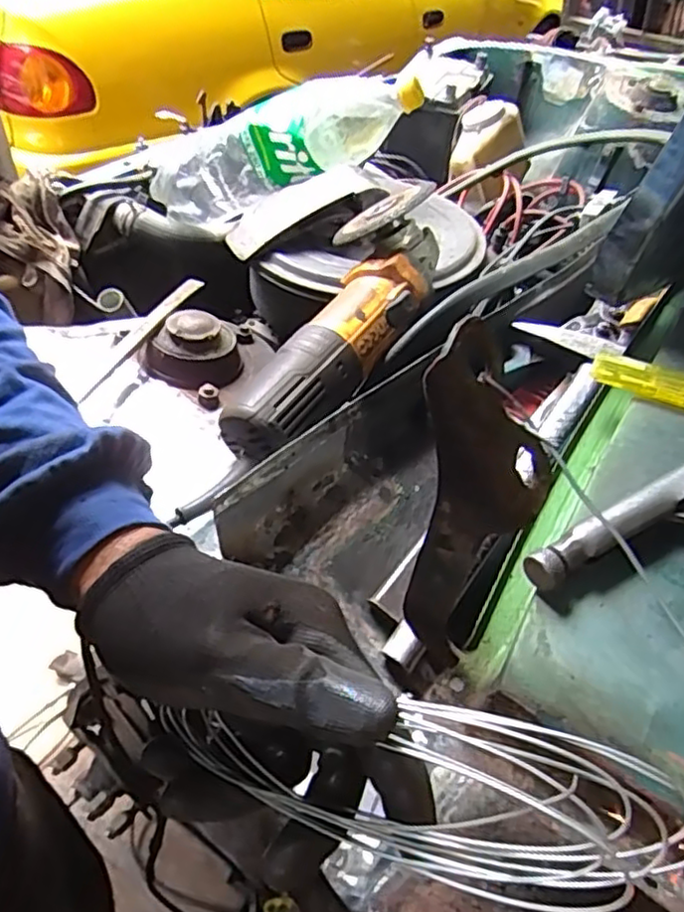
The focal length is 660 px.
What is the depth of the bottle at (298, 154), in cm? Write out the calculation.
Edge pixels: (152, 199), (416, 85)
Real span ≈ 31.5 cm
Apparent span = √((416 - 152)² + (199 - 85)²) = 288 px
Depth = focal length × real span / apparent span = 660 × 31.5 / 288 = 72.2 cm
